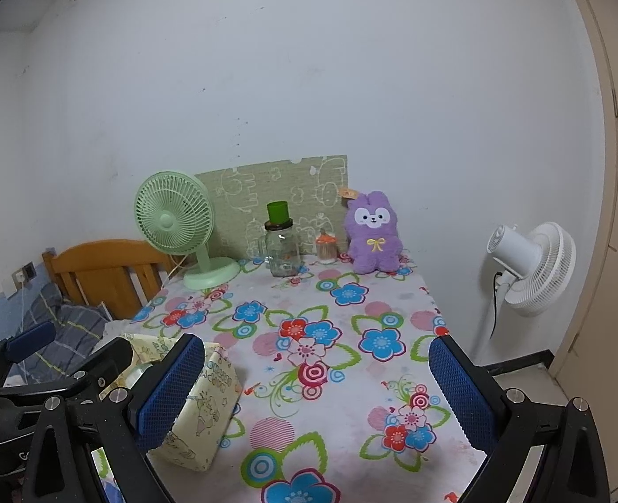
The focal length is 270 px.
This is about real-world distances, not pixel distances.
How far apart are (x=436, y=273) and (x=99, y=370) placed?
88.3cm

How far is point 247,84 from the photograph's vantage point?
64.8 centimetres

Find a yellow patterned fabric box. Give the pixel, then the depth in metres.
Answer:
(206,412), 0.257 metres

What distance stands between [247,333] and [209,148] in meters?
0.544

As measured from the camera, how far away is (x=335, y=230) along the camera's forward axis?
79.3 cm

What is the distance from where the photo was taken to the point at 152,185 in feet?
1.806

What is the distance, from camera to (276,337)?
483mm

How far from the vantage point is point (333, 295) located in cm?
59.3

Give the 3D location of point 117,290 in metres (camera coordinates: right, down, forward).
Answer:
(-0.800, 0.155, 0.925)

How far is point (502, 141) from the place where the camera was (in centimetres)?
62.7

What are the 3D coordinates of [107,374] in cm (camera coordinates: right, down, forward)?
(-10.5, 6.2, 10.1)

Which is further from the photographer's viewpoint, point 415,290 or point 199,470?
point 415,290

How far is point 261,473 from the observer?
0.777ft

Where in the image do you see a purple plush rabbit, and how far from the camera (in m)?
[374,235], 0.655 m

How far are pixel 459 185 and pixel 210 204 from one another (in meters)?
0.687

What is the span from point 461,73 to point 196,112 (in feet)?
2.575

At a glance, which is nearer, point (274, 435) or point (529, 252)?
point (274, 435)

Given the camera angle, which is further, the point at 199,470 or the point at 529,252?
the point at 529,252

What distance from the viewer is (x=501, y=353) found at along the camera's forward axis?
37.14 inches
